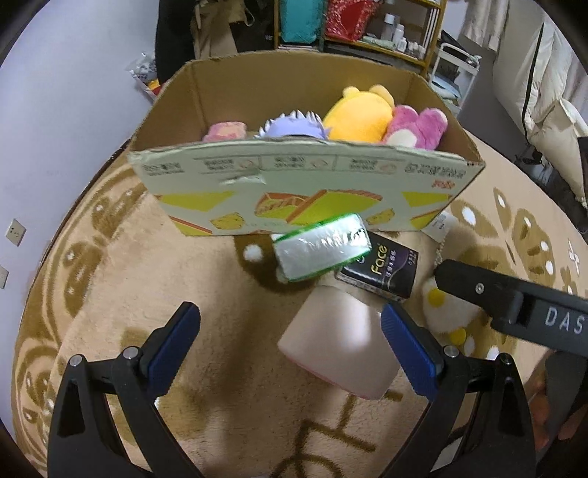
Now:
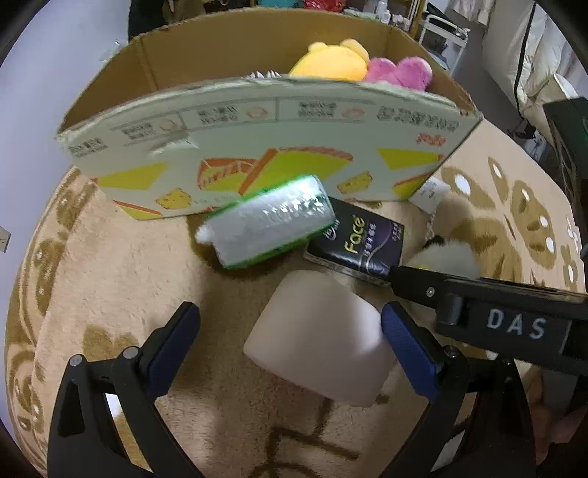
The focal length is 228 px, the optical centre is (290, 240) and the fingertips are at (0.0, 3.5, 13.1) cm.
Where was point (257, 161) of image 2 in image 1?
[309, 197]
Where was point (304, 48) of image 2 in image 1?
[339, 91]
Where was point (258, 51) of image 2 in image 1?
[298, 89]
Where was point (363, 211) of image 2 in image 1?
[385, 240]
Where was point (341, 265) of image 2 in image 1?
[368, 283]
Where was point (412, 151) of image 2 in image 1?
[428, 193]
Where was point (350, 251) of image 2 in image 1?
[375, 272]
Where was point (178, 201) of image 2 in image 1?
[231, 223]
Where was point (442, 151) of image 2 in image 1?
[451, 192]
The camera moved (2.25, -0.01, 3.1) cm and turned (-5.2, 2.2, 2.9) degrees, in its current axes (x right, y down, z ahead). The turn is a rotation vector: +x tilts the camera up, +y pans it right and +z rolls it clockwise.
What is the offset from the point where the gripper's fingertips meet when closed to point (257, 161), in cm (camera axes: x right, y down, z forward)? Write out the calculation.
In image 1: (309, 197)
Lens distortion: small
Without the rotation = (309, 197) rotated by (5.2, -2.2, -2.9) degrees = (298, 175)
Disparity in x = 298 - 257 = 41 px
Pixels from centre = 298 - 290 = 8 px
Depth = (focal length · move right - pixels from centre · move ahead) / disparity = (228 · 2.25 - 8 · 3.1) / 41 = (513 - 24.8) / 41 = 488.2 / 41 = 11.9 cm
Right of the camera ≈ -1.8 cm
Down from the camera ≈ -4.3 cm
From the fingertips = (right, down, depth) - fingertips = (-1.8, -4.3, 11.9) - (0.0, 3.5, 13.1) = (-1.8, -7.8, -1.2) cm
Is that point where the fingertips would close? no
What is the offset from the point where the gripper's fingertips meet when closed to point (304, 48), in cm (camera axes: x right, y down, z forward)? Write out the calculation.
In image 1: (339, 91)
Lens distortion: too large to triangulate
Depth ≈ 15.4 cm
Right of the camera ≈ 1.3 cm
Down from the camera ≈ -17.8 cm
From the fingertips = (right, down, depth) - fingertips = (1.3, -17.8, 15.4) - (0.0, 3.5, 13.1) = (1.3, -21.3, 2.3) cm
Is that point where the fingertips would close? no
